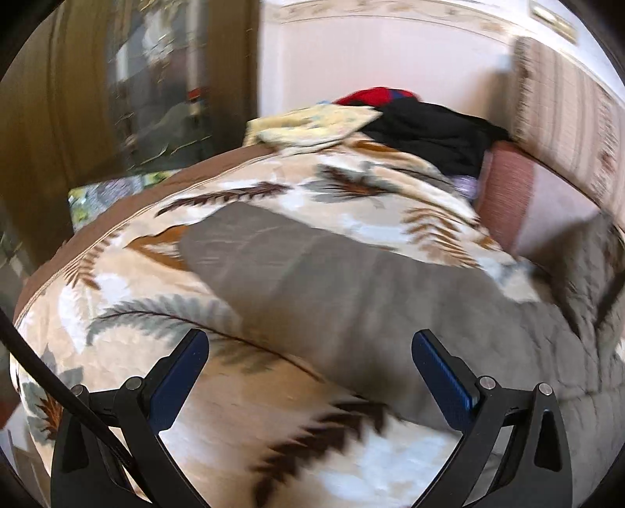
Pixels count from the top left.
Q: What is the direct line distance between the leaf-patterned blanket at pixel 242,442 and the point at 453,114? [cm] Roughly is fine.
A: ~77 centimetres.
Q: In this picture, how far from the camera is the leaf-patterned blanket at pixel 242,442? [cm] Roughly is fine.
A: ~13 centimetres.
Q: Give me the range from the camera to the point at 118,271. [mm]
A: ~232 millimetres.
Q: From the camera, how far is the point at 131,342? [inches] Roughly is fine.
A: ~7 inches.
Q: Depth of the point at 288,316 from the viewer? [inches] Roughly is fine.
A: ~8 inches.
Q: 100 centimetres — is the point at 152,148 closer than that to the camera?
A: Yes.
